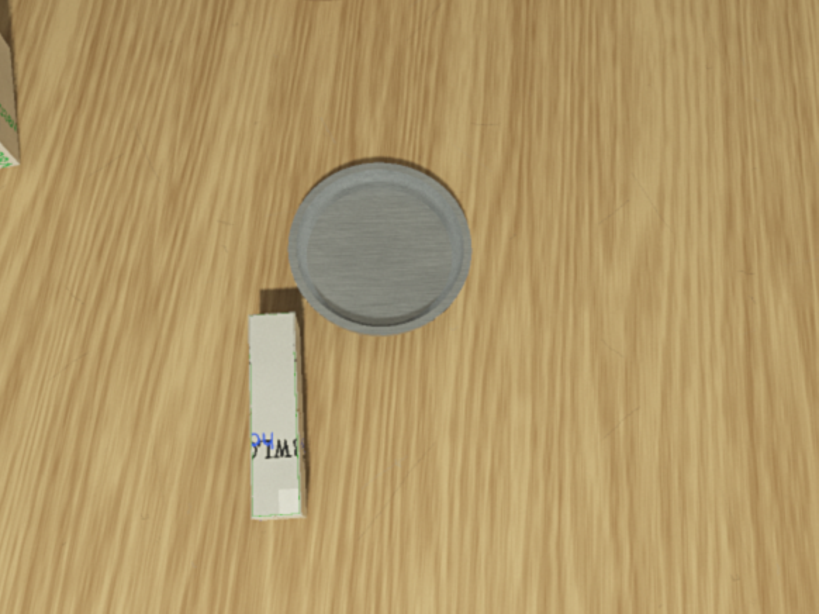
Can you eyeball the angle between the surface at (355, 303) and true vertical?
90°
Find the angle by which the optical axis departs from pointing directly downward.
17°
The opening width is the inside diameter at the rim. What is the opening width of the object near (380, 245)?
7.2 cm
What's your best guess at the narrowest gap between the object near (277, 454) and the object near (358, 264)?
0.9 cm
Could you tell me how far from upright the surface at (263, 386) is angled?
90°
